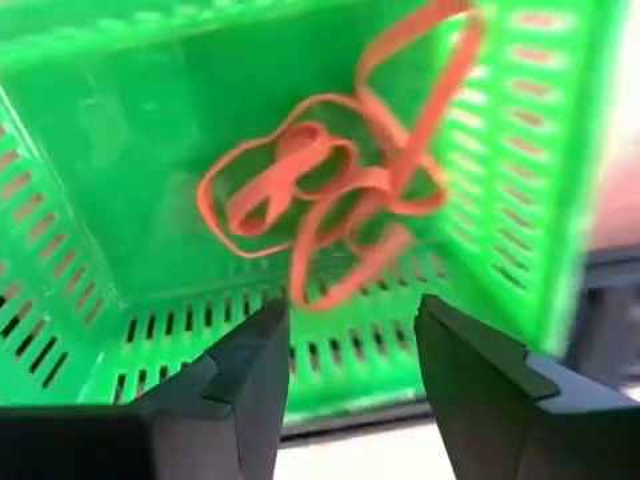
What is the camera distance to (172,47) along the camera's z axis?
11.6 centimetres

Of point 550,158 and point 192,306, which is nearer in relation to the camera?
point 550,158

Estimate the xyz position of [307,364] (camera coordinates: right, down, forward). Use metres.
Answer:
(-0.004, 0.039, 0.136)

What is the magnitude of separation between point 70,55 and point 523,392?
0.423 ft

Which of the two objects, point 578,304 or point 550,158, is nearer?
point 550,158

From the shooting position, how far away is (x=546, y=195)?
0.337 ft

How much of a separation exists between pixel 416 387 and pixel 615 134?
4.46 inches

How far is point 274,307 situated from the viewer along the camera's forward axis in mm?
95

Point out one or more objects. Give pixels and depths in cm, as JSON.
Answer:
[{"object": "green basket", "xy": [83, 240], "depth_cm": 14.1}]

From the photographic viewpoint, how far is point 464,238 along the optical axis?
0.147 m

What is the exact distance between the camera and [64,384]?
0.128m

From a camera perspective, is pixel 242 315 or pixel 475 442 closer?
pixel 475 442

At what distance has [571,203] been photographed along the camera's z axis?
9.7cm

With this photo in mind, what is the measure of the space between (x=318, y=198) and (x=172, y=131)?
0.048 m

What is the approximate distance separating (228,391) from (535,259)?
0.089 m

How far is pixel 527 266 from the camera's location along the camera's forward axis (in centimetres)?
11.8

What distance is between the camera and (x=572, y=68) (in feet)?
0.276

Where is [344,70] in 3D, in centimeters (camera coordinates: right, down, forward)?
(0.7, -4.9, 12.4)
